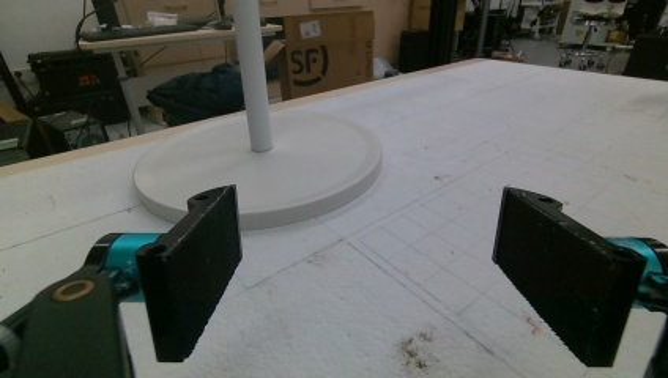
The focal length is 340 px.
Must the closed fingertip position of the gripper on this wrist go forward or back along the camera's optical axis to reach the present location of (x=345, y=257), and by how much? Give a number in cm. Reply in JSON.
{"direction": "forward", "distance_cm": 8.3}

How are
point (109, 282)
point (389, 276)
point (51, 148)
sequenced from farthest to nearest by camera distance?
point (51, 148), point (389, 276), point (109, 282)

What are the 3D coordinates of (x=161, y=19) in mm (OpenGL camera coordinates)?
(-835, 825, -1653)

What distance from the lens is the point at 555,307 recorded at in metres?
0.079

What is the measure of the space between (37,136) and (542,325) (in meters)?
1.874

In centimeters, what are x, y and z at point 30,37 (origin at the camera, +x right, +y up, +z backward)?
(-196.0, 98.4, -220.3)

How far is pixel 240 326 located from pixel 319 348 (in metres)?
0.039

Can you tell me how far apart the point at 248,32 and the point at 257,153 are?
9.8 centimetres

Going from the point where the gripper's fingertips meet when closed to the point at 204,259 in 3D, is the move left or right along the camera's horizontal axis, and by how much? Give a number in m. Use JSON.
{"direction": "left", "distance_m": 0.042}

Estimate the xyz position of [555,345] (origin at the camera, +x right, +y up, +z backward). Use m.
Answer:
(0.094, -0.066, -0.142)

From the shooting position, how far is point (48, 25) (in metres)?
2.231

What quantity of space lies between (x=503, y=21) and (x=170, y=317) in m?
4.099

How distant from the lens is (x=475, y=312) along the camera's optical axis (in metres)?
0.159

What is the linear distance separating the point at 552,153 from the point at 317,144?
0.217 m

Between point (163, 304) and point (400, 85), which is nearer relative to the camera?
point (163, 304)

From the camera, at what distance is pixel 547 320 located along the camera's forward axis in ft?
0.267

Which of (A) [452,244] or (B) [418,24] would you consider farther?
(B) [418,24]

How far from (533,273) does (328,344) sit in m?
0.091

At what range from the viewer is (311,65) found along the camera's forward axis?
1.793 metres

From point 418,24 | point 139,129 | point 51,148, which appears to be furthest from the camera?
point 418,24

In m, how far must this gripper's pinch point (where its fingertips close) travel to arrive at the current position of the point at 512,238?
0.044

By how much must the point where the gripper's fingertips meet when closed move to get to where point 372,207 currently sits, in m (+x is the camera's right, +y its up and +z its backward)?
(0.018, -0.007, -0.130)

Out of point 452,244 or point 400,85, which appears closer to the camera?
point 452,244

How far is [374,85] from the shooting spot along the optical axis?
564 millimetres

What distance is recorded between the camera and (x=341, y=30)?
71.76 inches

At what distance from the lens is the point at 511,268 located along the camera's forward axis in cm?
9.7

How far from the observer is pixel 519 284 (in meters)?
0.093
